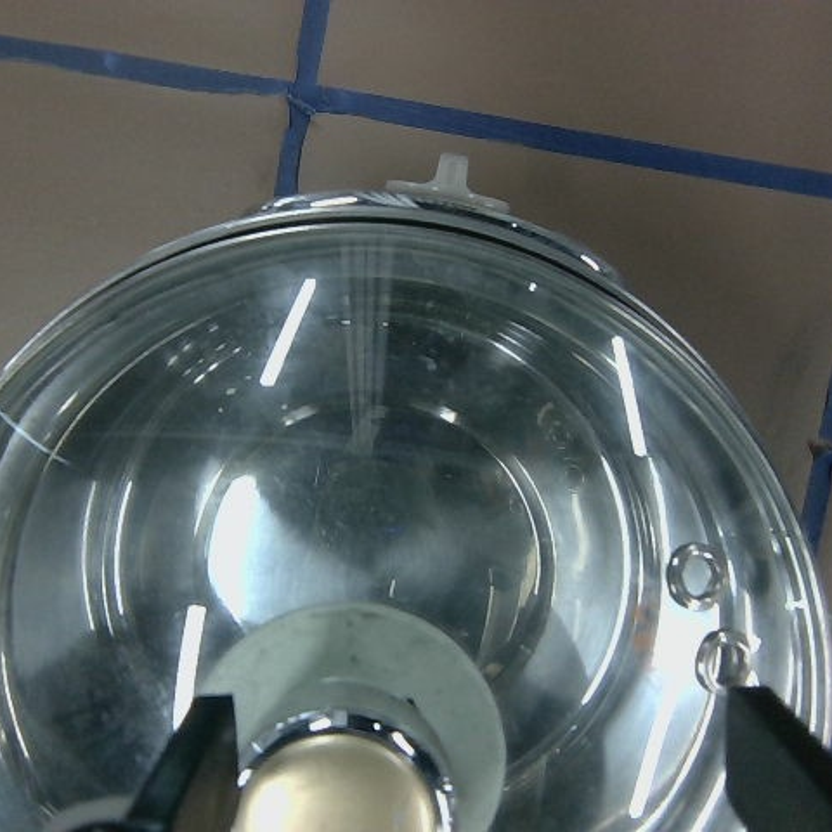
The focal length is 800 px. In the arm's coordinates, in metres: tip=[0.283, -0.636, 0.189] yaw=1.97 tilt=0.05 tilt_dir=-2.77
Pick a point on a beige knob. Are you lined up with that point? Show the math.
Beige knob: at (342, 770)
Spot straight below the gripper: (473, 688)
Gap right in the image ≈ -0.026 m
Gap up in the image ≈ -0.004 m
Image right, in the arm's axes = (cos(yaw), sin(yaw)) = (cos(1.97), sin(1.97)) = (-0.389, 0.921)
Image up, in the arm's axes = (-sin(yaw), cos(yaw)) = (-0.921, -0.389)
Move = gap right · image right + gap up · image up = -0.026 · (-0.389, 0.921) + (-0.004) · (-0.921, -0.389) = (0.014, -0.022) m
Goal = tip + move = (0.283, -0.636) + (0.014, -0.022) = (0.297, -0.658) m
Length of the move = √(0.014² + (-0.022)²) = 0.026 m
Lined up (within 0.02 m)? 0.026 ≥ 0.02, so no
